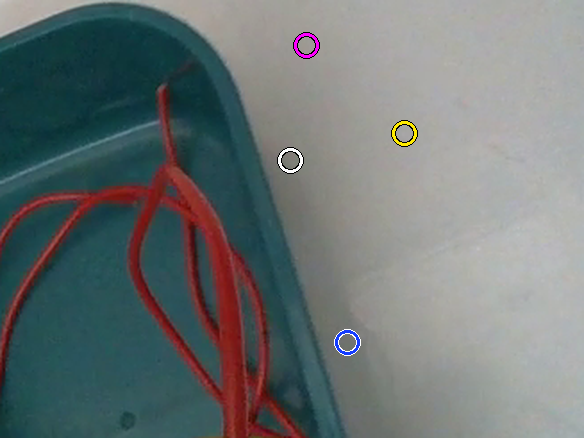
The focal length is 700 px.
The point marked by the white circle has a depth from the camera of 26.0 centimetres.
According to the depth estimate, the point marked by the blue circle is 24.0 centimetres from the camera.
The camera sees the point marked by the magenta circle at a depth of 26.9 centimetres.
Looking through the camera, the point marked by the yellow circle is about 25.3 centimetres away.
